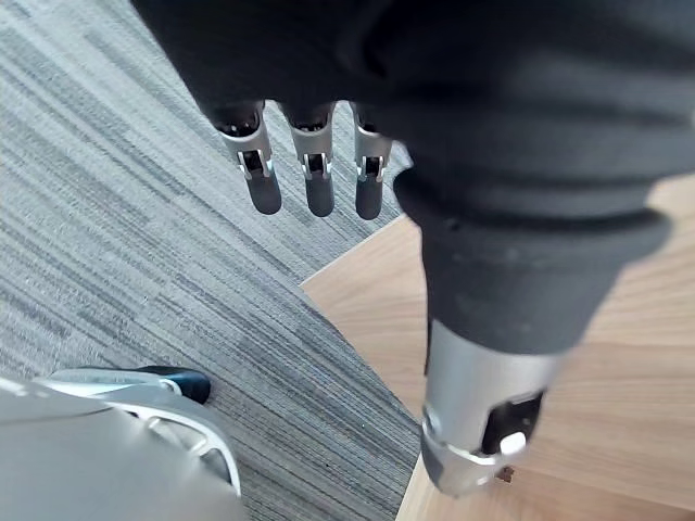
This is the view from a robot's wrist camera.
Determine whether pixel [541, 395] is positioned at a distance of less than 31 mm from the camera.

No.

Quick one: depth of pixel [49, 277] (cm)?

~48.7 cm.

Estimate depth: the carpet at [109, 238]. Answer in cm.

~53.4 cm.

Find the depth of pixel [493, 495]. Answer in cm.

~66.8 cm.

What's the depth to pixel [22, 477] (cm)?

~11.5 cm.

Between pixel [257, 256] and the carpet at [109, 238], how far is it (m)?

~0.234 m.

